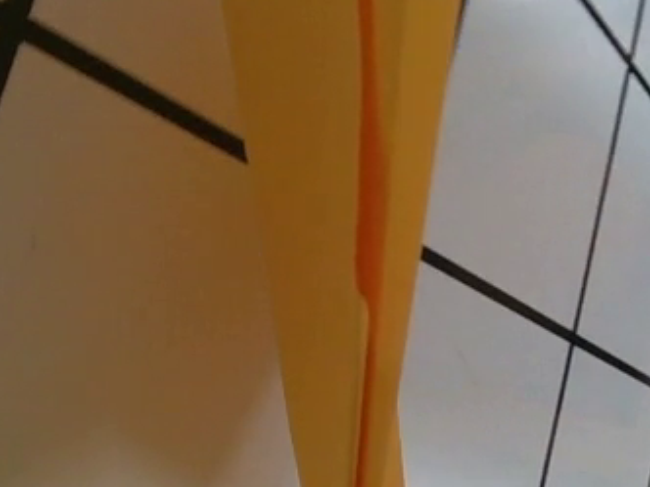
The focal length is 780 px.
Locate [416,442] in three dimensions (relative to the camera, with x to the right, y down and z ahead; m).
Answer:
(0.023, 0.051, 0.192)

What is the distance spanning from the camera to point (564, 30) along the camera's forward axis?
0.779 ft

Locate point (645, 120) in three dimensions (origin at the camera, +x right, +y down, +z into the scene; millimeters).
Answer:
(119, -45, 288)

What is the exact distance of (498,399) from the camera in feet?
0.723

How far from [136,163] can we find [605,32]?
187mm

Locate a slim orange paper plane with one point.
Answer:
(347, 190)

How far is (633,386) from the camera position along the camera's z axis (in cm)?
29.5

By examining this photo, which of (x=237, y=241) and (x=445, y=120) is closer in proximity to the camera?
(x=237, y=241)

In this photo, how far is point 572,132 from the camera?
0.803 ft

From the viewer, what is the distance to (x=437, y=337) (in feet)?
0.645

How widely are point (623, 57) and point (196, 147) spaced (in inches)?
7.38

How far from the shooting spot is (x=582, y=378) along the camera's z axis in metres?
0.262

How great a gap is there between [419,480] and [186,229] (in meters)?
0.097

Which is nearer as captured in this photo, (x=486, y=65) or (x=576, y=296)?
(x=486, y=65)

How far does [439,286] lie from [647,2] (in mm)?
157

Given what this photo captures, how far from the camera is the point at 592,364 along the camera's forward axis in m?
0.266

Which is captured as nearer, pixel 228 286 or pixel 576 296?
pixel 228 286

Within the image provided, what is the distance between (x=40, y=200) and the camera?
0.118m
